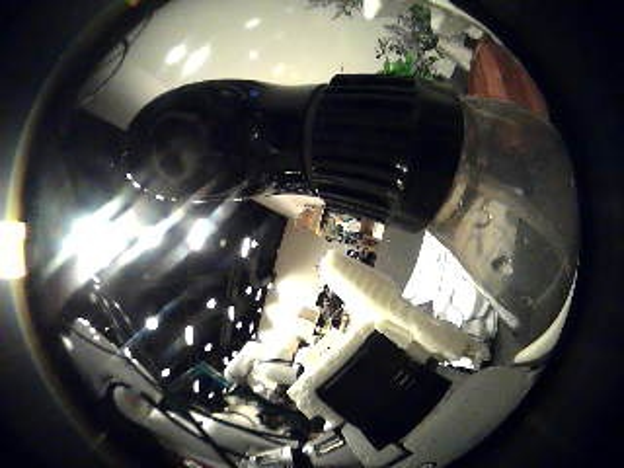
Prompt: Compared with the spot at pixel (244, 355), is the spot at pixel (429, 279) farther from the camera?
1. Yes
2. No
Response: 2

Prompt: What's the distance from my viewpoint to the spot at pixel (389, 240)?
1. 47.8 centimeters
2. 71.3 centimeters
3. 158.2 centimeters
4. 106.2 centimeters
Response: 2

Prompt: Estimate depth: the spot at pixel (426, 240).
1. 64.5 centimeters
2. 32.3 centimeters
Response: 2

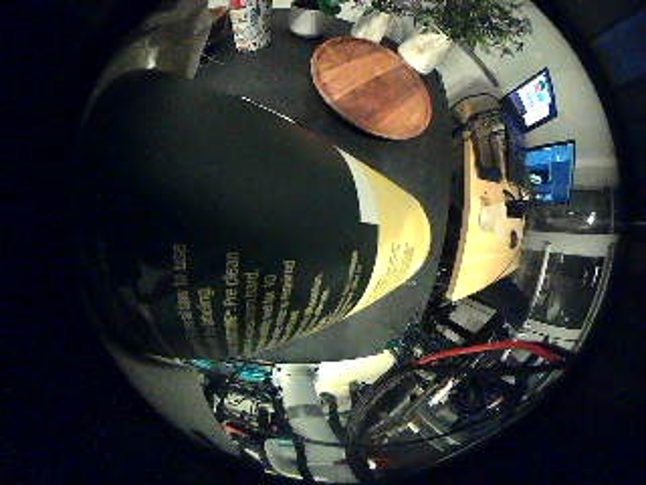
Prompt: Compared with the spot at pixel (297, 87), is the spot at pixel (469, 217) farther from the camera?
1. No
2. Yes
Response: 2

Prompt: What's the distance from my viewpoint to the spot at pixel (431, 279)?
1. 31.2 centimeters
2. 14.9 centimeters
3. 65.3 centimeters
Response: 1

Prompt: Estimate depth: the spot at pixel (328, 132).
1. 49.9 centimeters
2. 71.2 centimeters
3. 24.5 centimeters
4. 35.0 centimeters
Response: 3

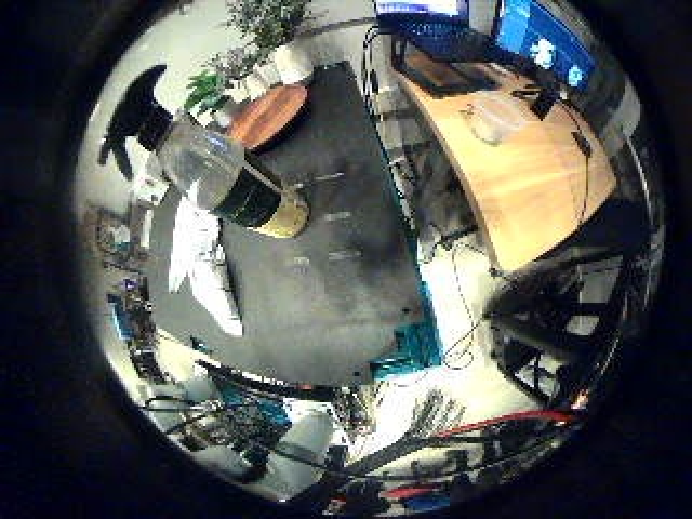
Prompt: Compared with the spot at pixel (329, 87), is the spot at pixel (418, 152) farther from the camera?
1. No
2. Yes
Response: 2

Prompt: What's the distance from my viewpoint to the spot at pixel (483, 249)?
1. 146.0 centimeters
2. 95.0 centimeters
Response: 2

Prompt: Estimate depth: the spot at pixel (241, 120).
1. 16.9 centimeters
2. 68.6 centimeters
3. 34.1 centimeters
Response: 3

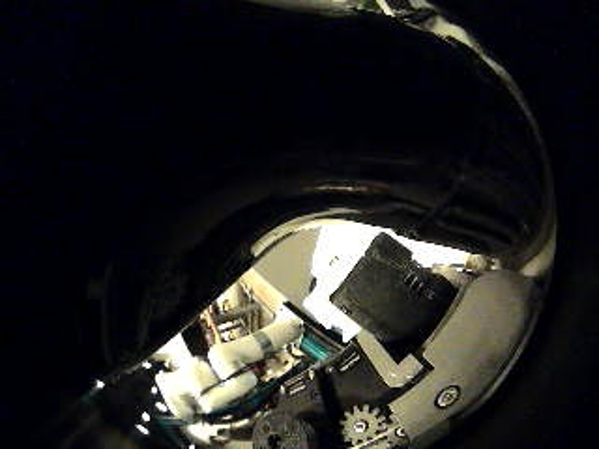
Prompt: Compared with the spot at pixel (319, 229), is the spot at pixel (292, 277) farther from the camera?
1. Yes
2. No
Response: 1

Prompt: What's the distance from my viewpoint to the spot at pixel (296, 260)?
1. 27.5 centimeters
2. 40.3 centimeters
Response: 2

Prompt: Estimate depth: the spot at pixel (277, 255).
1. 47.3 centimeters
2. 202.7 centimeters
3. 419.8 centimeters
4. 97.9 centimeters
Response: 1

